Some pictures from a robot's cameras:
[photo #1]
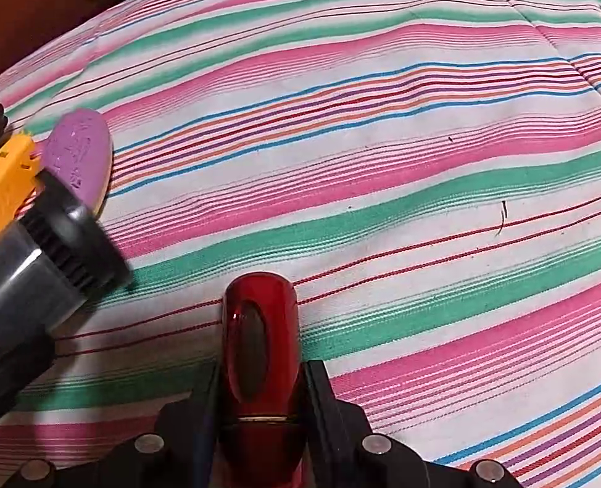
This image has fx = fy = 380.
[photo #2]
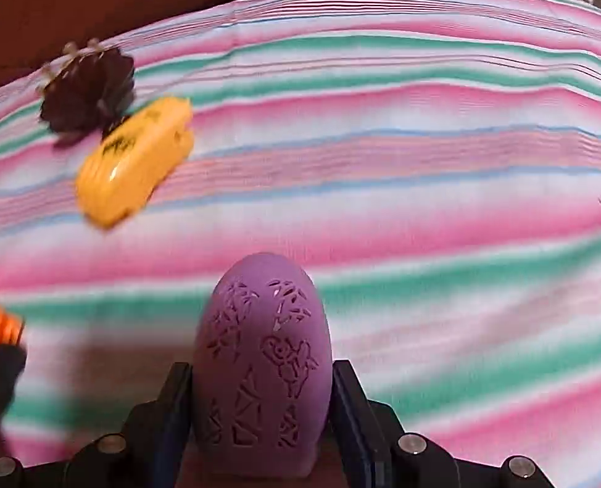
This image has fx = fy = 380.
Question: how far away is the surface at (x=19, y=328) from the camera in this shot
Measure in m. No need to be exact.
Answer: About 0.13 m.

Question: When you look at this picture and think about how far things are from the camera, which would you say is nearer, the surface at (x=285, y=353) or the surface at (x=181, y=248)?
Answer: The surface at (x=285, y=353).

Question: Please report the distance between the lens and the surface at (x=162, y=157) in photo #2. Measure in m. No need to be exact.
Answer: About 0.17 m.

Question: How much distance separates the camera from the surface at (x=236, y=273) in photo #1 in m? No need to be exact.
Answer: About 0.14 m.

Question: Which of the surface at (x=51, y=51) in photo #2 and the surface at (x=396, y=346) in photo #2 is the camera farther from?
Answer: The surface at (x=51, y=51) in photo #2.

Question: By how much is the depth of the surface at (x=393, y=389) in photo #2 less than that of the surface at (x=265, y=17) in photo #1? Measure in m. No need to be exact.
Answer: 0.10 m.

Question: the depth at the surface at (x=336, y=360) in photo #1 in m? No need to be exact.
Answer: About 0.13 m.

